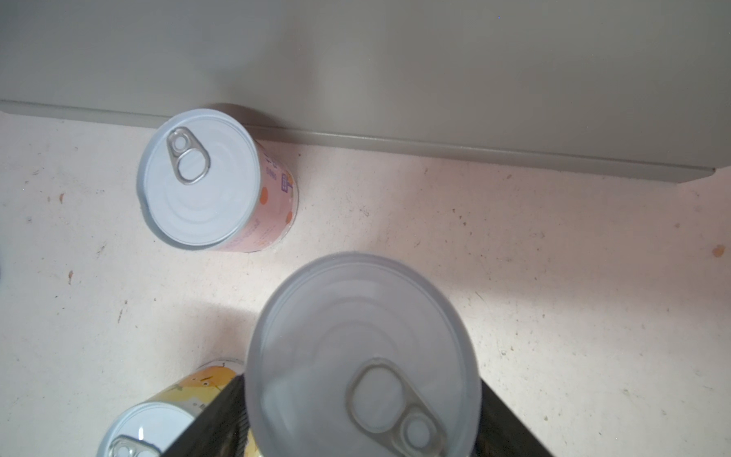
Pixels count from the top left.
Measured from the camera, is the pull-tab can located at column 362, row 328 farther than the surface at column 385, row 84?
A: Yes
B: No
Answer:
B: No
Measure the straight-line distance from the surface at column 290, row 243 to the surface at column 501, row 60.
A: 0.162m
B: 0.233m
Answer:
A: 0.162m
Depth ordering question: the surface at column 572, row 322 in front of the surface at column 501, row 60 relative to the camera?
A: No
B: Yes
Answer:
A: No
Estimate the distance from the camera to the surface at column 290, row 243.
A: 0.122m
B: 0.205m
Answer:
B: 0.205m
